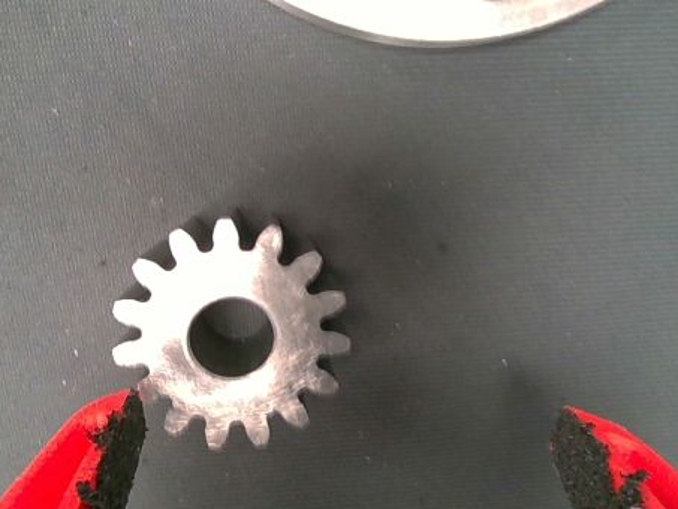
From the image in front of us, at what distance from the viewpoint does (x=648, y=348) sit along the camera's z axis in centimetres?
13.6

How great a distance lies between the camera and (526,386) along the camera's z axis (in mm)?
134

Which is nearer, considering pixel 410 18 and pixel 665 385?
pixel 410 18

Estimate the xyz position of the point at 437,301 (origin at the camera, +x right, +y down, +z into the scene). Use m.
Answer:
(0.021, 0.010, 0.128)

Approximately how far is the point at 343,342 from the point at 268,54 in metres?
0.058

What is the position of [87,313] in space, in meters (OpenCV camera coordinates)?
(-0.053, 0.012, 0.118)

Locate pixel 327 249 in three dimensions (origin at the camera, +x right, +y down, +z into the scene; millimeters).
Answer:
(-3, -1, 123)

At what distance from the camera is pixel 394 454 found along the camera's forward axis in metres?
0.132

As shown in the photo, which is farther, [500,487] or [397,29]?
[500,487]

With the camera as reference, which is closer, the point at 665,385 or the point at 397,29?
the point at 397,29

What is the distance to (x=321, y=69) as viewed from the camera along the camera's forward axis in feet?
0.384

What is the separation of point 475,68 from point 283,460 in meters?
0.093

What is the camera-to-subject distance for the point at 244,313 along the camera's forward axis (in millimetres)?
118

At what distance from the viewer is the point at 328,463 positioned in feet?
0.428

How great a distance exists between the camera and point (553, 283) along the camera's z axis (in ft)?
0.429

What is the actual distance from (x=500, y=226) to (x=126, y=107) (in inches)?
3.18

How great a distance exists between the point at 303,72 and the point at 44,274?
0.067 metres

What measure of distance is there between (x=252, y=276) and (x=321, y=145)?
3.6 centimetres

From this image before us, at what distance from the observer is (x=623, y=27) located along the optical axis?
124 millimetres

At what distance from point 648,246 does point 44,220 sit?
0.424ft

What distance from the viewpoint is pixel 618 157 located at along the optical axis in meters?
0.128
